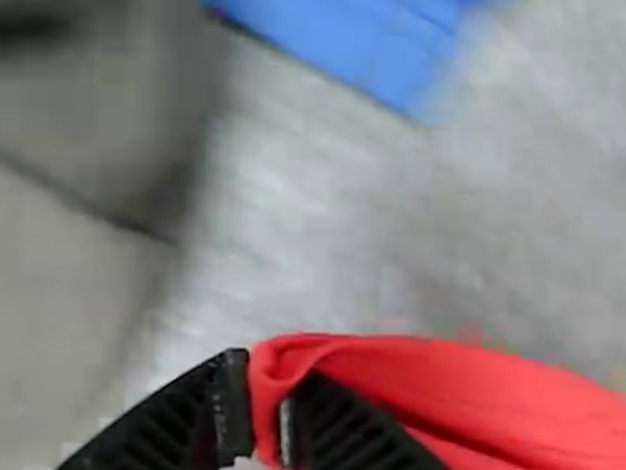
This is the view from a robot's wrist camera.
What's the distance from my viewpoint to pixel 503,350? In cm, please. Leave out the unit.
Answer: 17.5
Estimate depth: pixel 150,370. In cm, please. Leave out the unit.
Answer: 17.2
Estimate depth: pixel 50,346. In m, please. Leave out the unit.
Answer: 0.168
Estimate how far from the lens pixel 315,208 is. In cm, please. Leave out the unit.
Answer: 15.6
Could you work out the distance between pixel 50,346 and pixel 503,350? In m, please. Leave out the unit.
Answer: 0.107
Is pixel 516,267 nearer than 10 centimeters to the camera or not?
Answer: No
